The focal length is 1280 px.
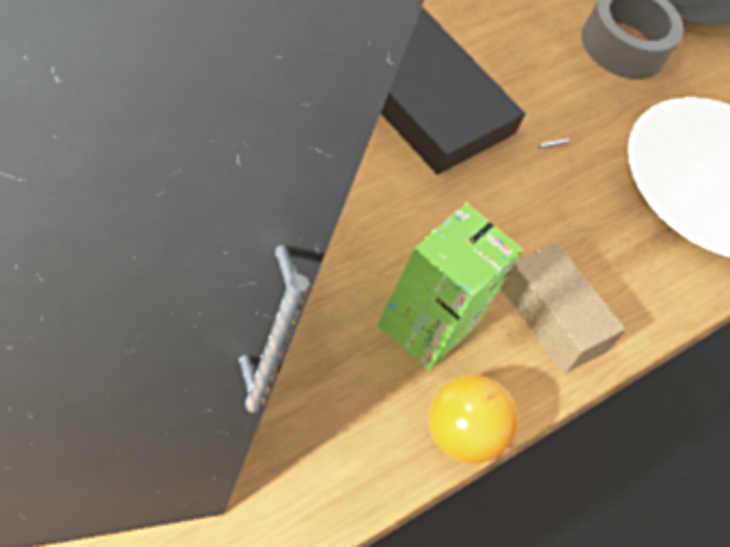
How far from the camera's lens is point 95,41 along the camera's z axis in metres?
0.557

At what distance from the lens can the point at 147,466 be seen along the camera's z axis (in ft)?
3.068

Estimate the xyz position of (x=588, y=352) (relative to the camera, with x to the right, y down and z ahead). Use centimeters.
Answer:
(21.2, 7.5, 121.6)

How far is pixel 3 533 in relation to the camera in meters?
0.961

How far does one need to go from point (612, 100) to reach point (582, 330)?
1.196 feet

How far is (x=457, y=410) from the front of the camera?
43.39 inches

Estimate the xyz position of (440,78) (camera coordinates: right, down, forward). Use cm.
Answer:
(7.9, -20.5, 136.7)

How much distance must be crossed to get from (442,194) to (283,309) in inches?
24.09

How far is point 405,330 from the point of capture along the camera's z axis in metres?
1.184

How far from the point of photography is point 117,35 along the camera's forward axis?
0.557m

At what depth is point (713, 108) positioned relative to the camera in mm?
1470

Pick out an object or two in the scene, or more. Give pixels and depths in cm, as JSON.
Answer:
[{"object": "box", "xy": [560, 306], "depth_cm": 122.3}, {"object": "plate", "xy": [724, 179], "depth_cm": 143.4}]

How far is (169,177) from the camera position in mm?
652
